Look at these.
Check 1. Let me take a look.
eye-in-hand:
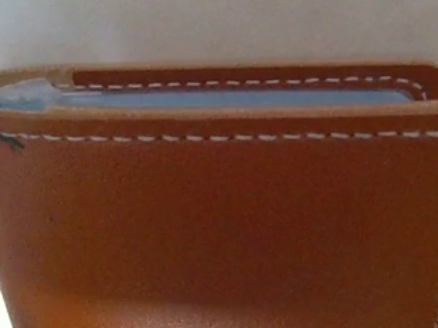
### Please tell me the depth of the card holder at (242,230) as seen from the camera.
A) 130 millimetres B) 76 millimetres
B

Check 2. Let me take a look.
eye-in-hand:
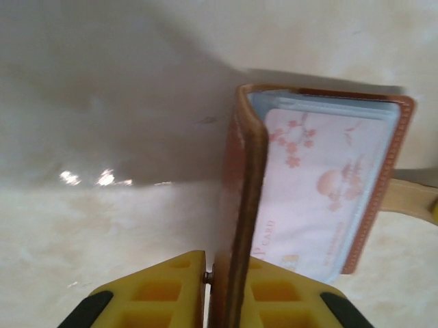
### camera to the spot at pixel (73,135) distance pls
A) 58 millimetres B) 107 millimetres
B

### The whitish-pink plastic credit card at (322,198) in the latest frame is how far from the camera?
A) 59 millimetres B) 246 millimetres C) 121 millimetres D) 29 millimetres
C

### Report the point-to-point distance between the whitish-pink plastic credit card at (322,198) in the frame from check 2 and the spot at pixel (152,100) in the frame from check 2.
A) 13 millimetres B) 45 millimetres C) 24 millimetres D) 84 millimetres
D

